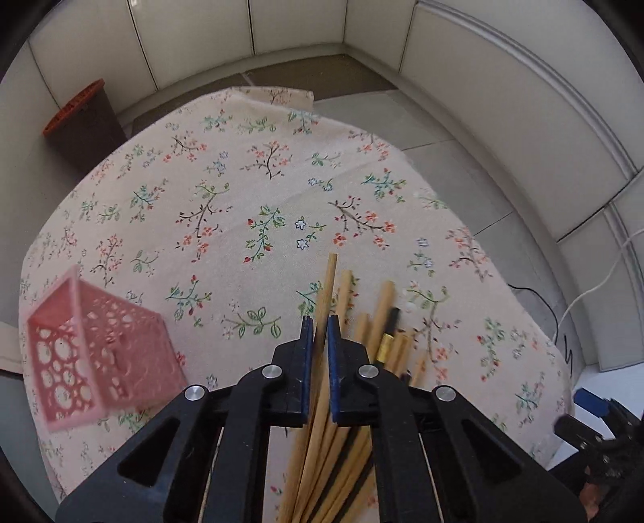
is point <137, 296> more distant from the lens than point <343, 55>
No
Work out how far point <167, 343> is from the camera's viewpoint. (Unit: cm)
15.5
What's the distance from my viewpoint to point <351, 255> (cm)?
19.3
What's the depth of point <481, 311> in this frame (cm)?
17.7
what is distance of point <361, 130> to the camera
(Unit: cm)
25.4
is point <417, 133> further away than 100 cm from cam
No
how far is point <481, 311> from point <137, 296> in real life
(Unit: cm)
29.8
